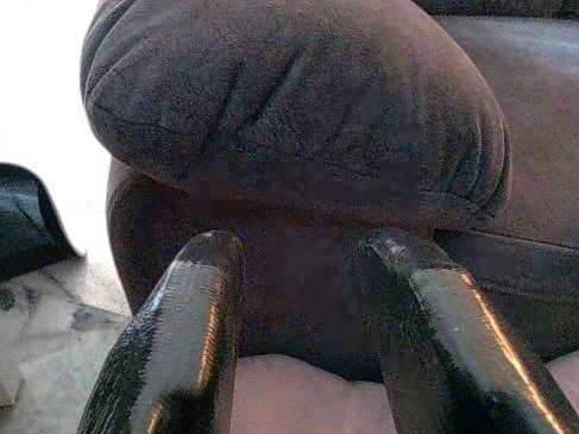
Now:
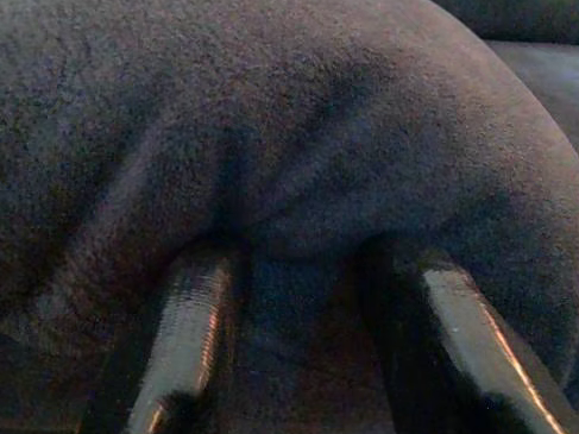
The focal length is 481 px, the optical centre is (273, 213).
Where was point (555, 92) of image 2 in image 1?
[496, 49]
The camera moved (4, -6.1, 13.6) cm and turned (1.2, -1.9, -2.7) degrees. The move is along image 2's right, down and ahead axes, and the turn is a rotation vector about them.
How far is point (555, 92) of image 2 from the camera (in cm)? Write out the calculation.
In image 1: (496, 49)
Lens distortion: small
Corrected for the turn = (496, 49) rotated by (-1.2, 1.9, 2.7) degrees = (521, 69)
Shift in x = 521 − 555 = -34 px
Pixels from centre = 521 − 273 = 248 px
Depth = (focal length × move right − pixels from centre × move ahead) ÷ shift = (481 × 4 − 248 × 13.6) ÷ (-34) = (1924 − 3372.8) ÷ (-34) = -1448.8 ÷ (-34) = 42.6 cm
